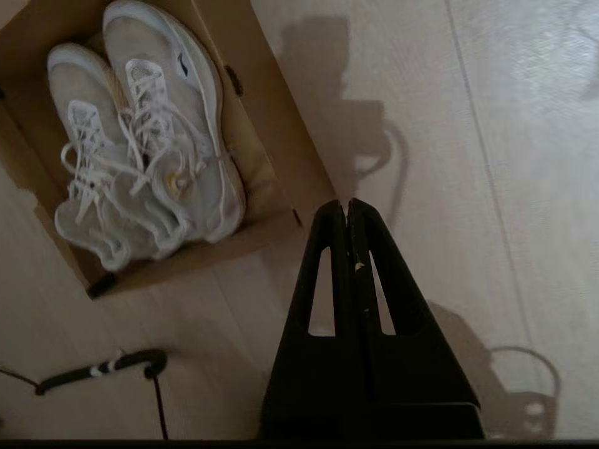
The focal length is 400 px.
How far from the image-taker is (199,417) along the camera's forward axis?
761 mm

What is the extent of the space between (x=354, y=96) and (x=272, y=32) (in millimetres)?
114

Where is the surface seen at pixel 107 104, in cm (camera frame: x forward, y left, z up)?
(49.5, 23.5, 14.7)

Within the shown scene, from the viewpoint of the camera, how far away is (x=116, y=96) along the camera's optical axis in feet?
1.608

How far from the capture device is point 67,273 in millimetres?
703

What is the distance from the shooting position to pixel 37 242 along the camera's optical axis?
2.259 ft

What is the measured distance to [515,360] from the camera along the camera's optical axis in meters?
0.504

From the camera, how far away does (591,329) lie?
1.500 feet

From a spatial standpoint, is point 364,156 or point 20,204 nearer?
point 364,156

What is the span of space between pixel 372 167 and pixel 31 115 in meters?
0.454

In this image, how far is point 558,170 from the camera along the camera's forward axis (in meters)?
0.403

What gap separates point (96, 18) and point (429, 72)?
40.2cm

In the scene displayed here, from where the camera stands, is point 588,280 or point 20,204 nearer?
point 588,280

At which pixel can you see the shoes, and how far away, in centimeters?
(160,143), 47.5 centimeters

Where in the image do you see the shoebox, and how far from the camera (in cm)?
(279, 143), 40.4 cm

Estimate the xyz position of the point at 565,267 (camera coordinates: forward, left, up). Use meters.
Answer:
(0.439, -0.306, -0.049)

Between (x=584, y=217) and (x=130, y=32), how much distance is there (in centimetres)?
55.1

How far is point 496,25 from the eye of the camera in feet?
1.216
